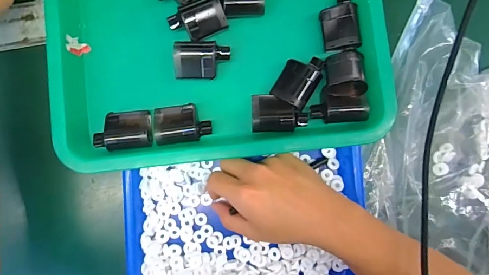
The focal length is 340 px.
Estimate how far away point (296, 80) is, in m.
0.336
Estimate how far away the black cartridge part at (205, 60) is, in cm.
35.2
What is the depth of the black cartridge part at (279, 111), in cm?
34.3
